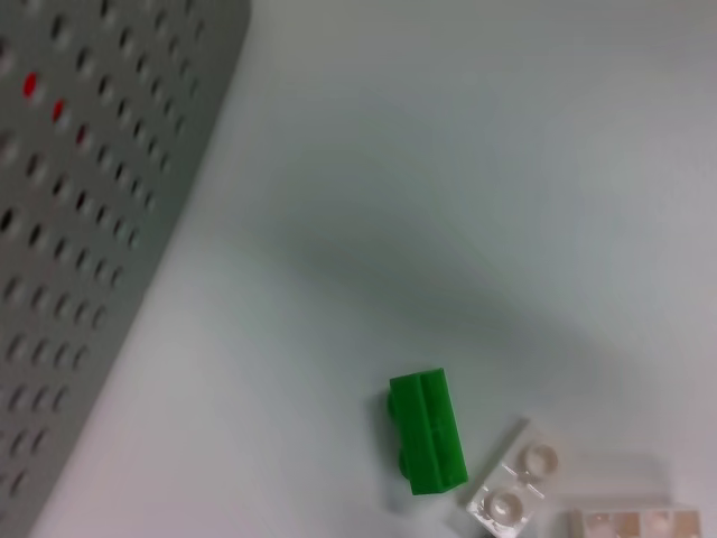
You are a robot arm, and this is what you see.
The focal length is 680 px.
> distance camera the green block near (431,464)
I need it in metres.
0.179 m
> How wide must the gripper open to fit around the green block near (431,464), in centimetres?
1.6 cm
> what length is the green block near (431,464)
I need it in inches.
1.2 in
